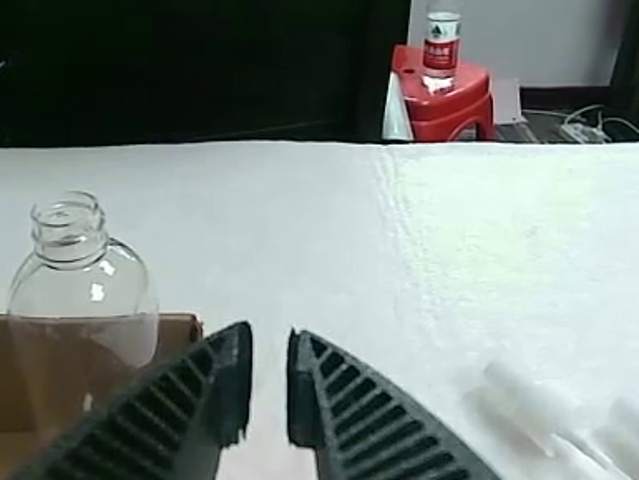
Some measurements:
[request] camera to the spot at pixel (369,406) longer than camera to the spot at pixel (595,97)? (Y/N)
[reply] N.
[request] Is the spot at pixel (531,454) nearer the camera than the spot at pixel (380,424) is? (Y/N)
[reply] N.
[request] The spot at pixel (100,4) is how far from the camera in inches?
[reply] 24.7 in.
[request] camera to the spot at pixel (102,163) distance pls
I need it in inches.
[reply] 21.1 in.
